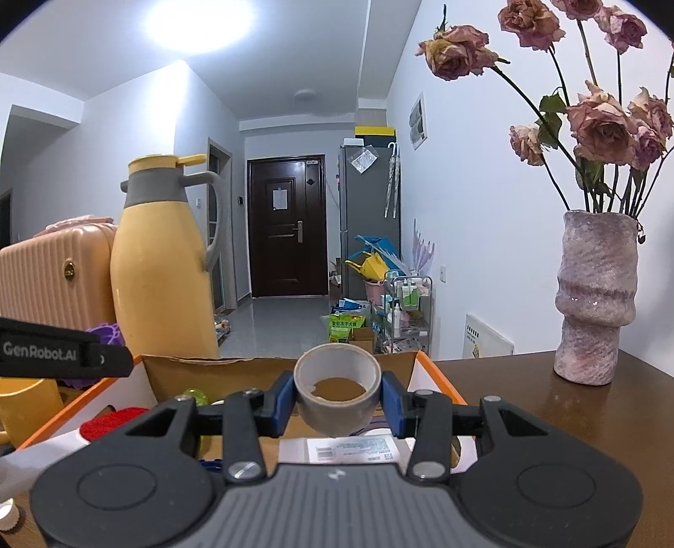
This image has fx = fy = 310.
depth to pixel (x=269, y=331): 3.19 m.
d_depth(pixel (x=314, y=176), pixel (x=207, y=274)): 3.95 m.
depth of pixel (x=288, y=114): 3.84 m.
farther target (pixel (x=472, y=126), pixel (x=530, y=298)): Pixel (x=472, y=126).
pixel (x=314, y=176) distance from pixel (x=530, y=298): 4.05 m.
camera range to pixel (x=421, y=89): 1.70 m.
